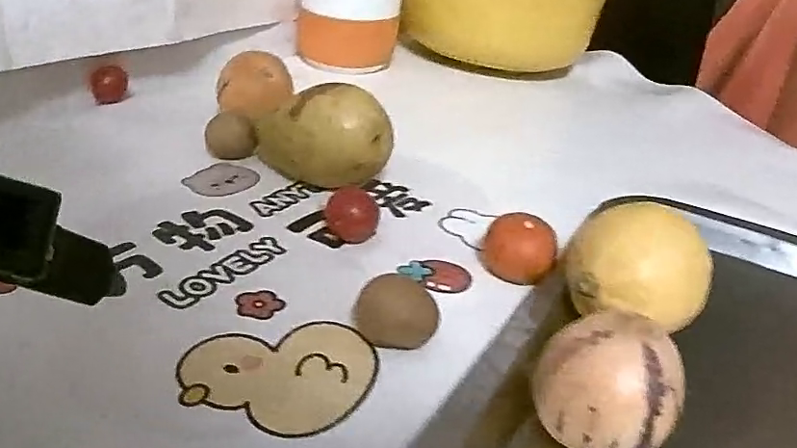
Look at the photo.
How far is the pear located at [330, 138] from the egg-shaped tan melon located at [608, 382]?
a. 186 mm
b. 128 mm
a
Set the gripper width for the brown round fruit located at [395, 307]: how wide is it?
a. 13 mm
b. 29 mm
b
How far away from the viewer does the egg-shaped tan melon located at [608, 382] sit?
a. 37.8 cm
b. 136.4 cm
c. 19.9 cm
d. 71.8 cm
c
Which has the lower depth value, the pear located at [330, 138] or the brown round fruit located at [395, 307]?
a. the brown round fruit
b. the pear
a
